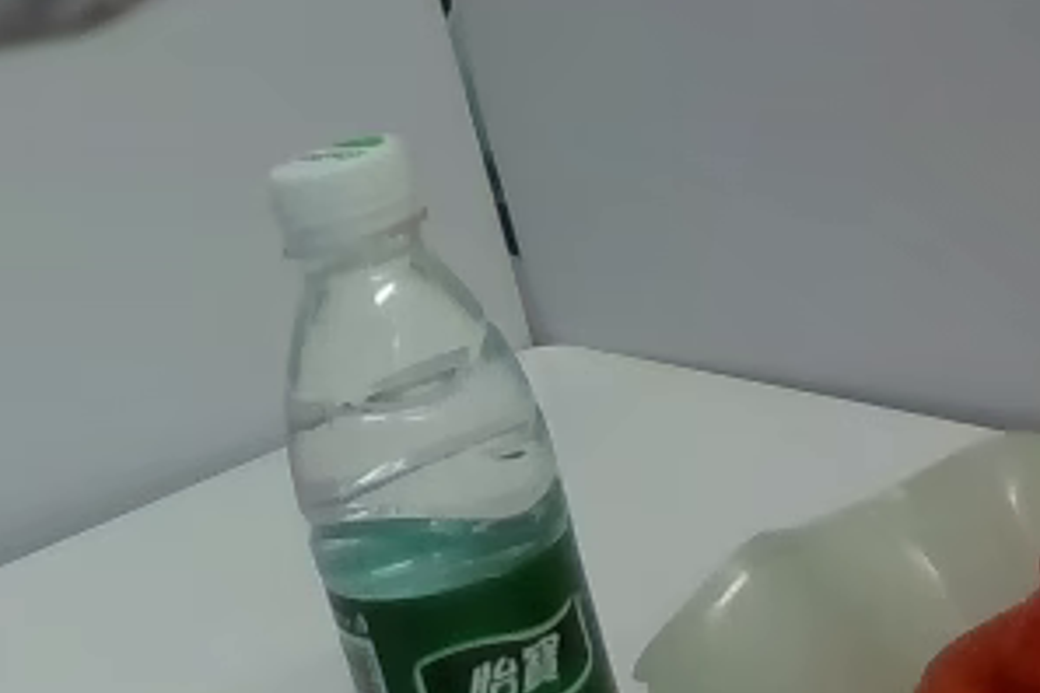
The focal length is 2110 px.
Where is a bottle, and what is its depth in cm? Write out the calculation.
Location: (453, 610)
Edges: (313, 559), (563, 492)
Apparent size = √((563 − 313)² + (559 − 492)²) = 259 px
Actual size ≈ 5.9 cm
Depth = focal length × actual size ÷ apparent size = 2110 × 5.9 ÷ 259 = 48.1 cm
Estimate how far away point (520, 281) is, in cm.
93.4
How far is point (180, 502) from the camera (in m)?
0.865
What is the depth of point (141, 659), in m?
0.713
